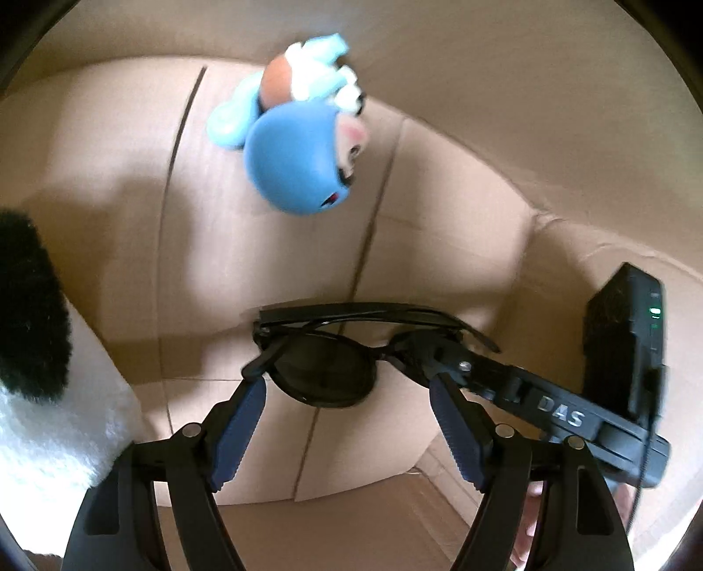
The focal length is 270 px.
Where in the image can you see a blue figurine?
(299,163)

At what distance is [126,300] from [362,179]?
13.3 cm

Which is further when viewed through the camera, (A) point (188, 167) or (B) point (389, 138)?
(B) point (389, 138)

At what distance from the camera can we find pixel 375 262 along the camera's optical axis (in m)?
0.153

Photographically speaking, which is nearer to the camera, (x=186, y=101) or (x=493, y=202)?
(x=186, y=101)

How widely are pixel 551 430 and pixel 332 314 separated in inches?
5.23

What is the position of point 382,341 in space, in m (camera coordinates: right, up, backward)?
(0.021, -0.031, -0.176)

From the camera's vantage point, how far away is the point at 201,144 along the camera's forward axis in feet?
0.291

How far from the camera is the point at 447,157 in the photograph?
14.5 centimetres

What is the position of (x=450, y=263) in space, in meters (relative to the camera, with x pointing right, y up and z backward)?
(0.071, 0.023, -0.181)

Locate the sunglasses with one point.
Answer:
(334,365)

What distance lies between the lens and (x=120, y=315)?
0.097 meters

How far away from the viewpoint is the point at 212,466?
0.057 m

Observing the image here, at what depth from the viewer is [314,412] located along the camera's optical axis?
0.183 meters

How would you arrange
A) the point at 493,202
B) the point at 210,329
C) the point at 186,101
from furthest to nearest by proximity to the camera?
the point at 493,202, the point at 210,329, the point at 186,101

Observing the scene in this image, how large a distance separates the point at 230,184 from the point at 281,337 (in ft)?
0.251

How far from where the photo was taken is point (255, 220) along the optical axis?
114mm

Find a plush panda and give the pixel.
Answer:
(57, 417)

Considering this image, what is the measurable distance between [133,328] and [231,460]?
0.087 m

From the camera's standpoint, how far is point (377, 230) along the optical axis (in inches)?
5.72
